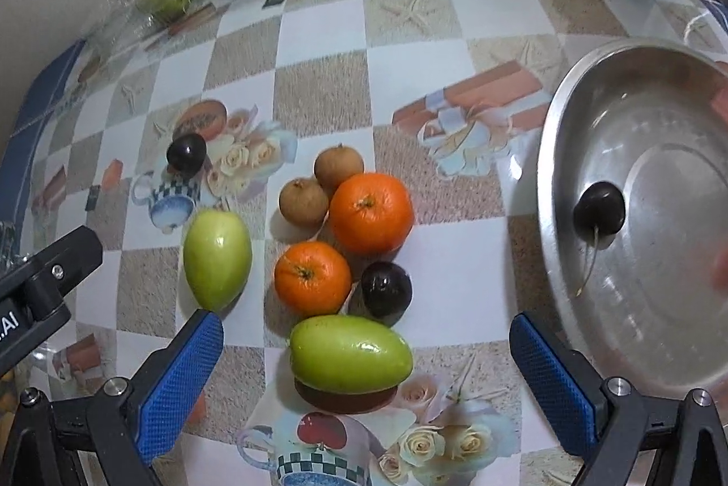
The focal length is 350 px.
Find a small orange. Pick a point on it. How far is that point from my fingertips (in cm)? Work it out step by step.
Where the fingertips would meet: at (366, 310), depth ≈ 12.9 cm
Small orange: at (313, 280), depth ≈ 15.2 cm
Forward = object depth - fingertip depth = 15.2 - 12.9 = 2.3 cm
Right of the fingertips ≈ -2.3 cm
Down from the fingertips ≈ -0.7 cm
Distance = √(forward² + right² + down²) = √(2.3² + (-2.3)² + (-0.7)²) = 3.3 cm
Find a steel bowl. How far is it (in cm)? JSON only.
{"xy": [647, 117], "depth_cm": 15.9}
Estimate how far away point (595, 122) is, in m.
0.161
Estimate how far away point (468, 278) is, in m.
0.163
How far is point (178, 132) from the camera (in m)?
0.238
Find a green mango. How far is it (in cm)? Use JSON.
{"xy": [344, 355], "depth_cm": 13.3}
